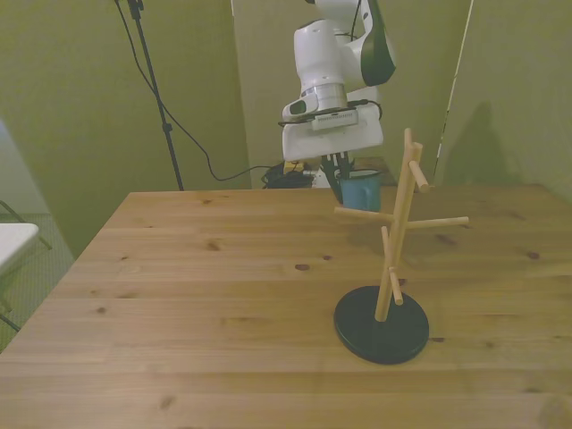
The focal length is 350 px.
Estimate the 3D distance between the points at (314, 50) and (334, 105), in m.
0.106
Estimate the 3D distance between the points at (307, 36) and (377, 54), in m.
0.141
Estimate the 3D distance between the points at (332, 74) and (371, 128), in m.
0.125
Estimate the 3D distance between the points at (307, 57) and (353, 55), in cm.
10.5
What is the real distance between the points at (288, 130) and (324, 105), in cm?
8.3
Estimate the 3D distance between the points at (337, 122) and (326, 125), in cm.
2.1
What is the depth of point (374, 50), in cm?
67.1
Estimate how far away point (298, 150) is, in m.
0.680
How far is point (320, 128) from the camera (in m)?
0.681
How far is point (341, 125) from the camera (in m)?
0.682
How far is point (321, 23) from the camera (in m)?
0.644
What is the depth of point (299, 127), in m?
0.675
